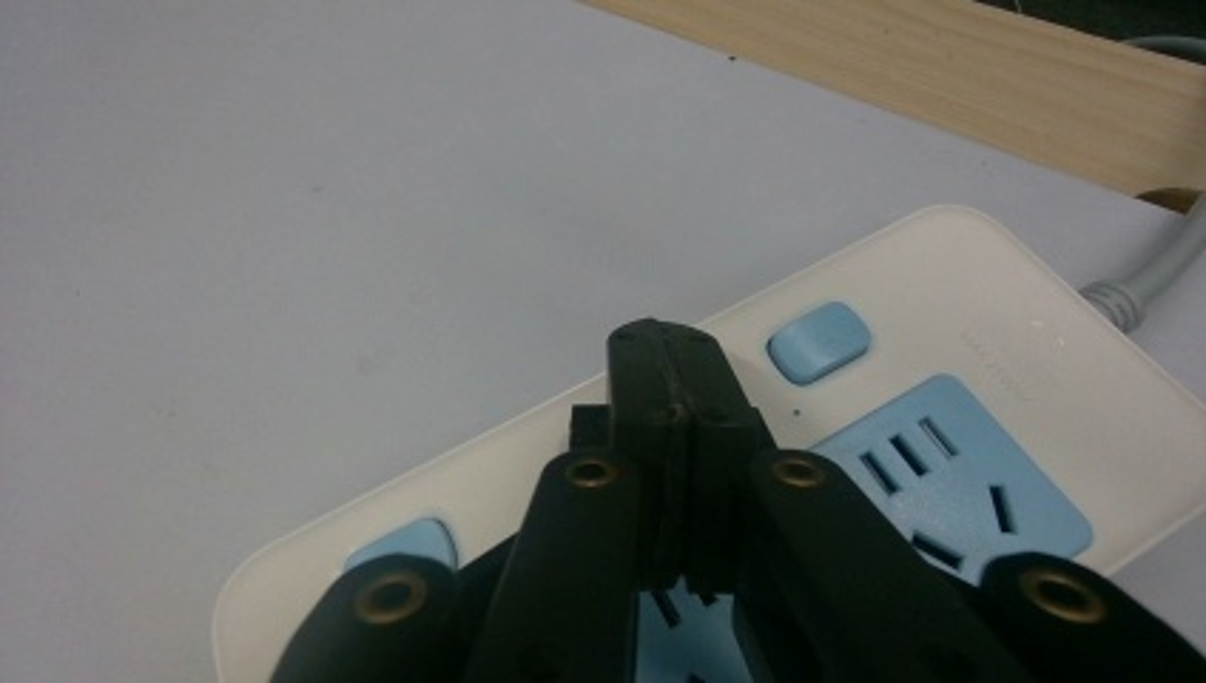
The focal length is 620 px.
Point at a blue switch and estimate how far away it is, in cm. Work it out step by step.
Location: (817, 342)
Opposite edges: (773, 365), (862, 321)
Size in pixels = sqrt((862 - 773)**2 + (365 - 321)**2) = 99 px
Actual size ~ 1.9 cm
Depth = focal length * actual size / size in pixels = 620 * 1.9 / 99 = 11.9 cm
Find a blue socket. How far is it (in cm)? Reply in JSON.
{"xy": [971, 485], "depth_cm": 10.2}
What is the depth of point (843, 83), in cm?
21.9
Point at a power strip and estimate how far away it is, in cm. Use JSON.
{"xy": [999, 325], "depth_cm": 11.5}
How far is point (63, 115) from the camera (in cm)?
20.9
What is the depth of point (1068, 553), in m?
0.096
